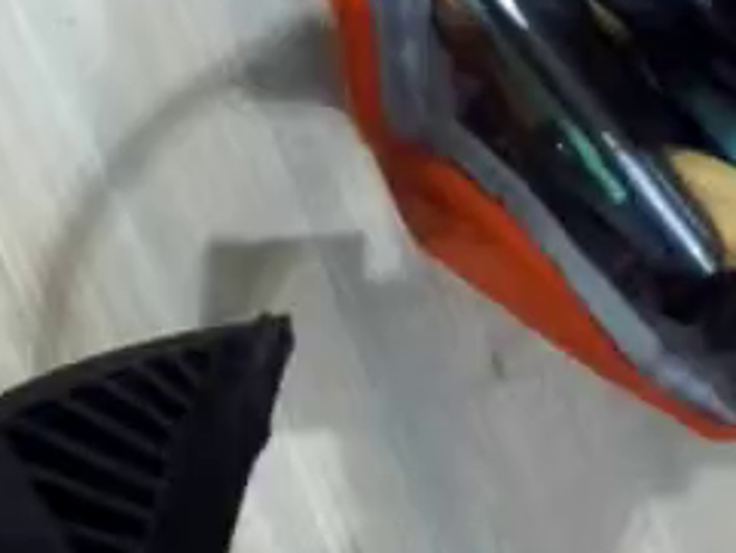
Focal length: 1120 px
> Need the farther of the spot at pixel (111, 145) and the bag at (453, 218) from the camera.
spot at pixel (111, 145)
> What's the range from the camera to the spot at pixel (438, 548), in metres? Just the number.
0.363
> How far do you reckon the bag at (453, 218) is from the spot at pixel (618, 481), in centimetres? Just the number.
13.1
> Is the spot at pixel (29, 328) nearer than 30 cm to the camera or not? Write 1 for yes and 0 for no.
0
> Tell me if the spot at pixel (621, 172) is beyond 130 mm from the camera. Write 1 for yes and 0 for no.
1
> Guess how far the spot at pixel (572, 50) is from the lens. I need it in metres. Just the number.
0.289
